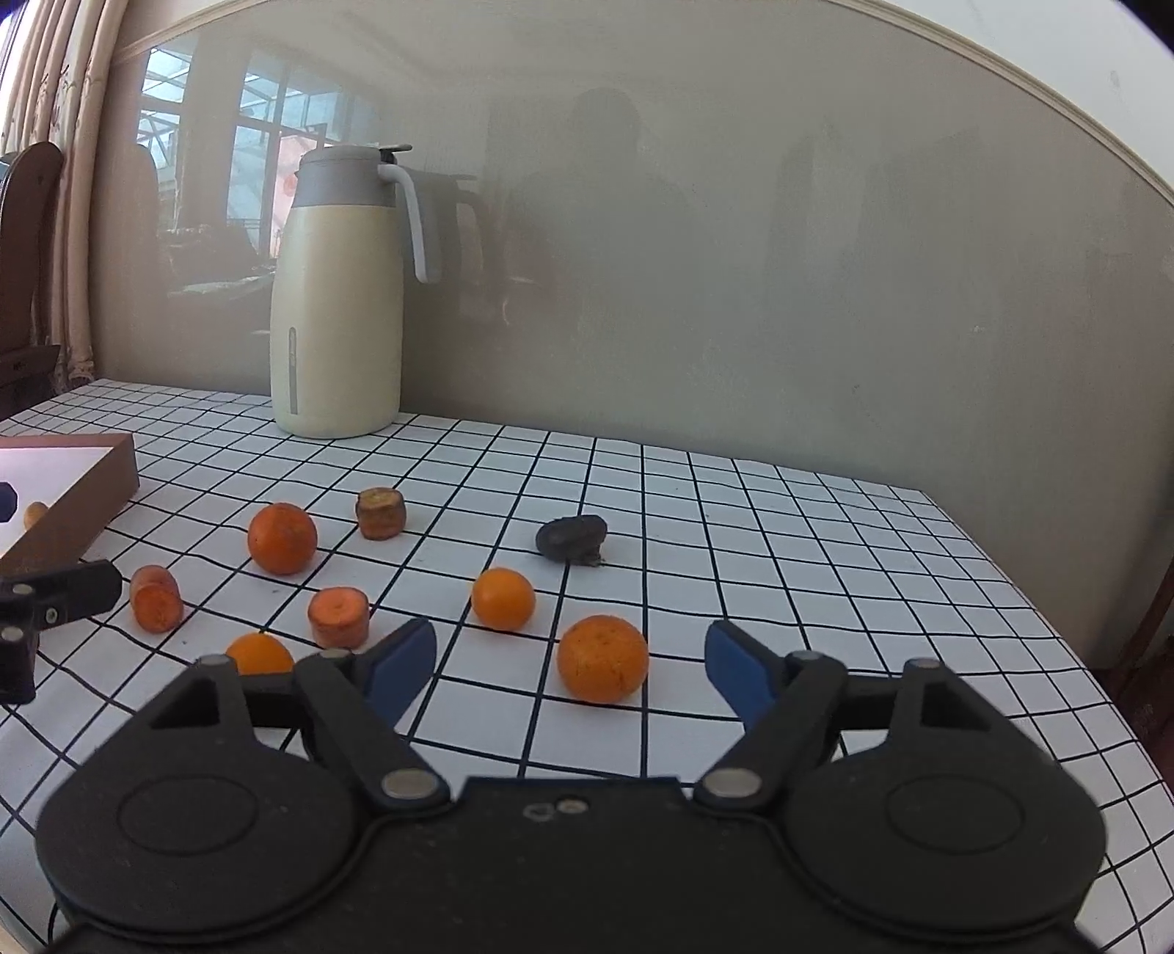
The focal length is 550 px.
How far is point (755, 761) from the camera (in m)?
0.061
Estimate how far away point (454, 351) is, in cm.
55.8
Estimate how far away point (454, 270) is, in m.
0.525
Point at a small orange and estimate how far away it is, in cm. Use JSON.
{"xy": [503, 594], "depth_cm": 25.8}
